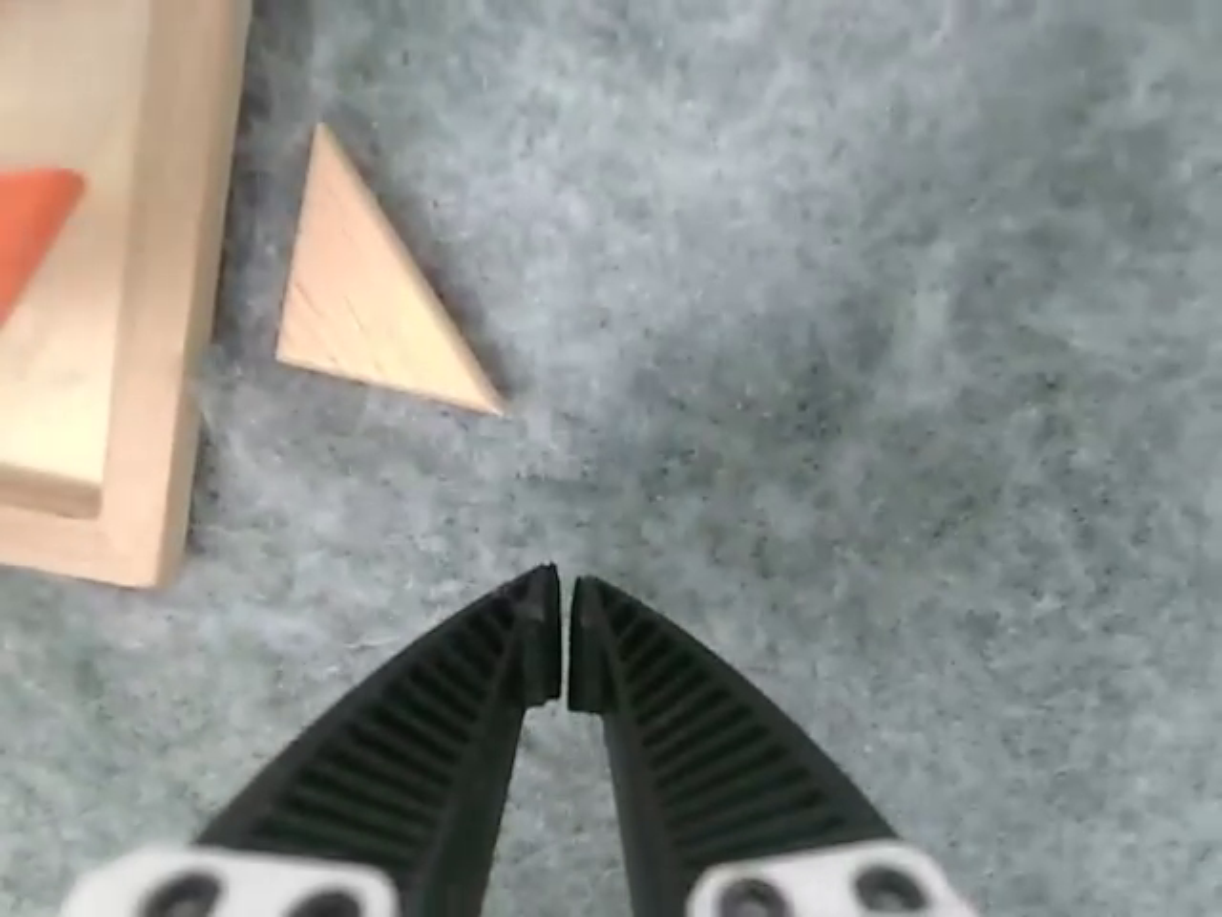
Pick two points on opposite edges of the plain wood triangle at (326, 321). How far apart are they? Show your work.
Actual size ~ 2.5 cm
Opposite edges: (275, 353), (414, 266)
Apparent size = sqrt((414 - 275)**2 + (353 - 266)**2) = 164 px
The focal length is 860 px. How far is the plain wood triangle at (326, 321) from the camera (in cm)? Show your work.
Distance = focal length * actual size / apparent size = 860 * 2.5 / 164 = 13.1 cm
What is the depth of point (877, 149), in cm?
13.1
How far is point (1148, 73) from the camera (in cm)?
12.8
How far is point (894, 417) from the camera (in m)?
0.137
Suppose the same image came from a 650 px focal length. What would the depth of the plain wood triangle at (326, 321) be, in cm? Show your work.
Distance = focal length * actual size / apparent size = 650 * 2.5 / 164 = 9.9 cm
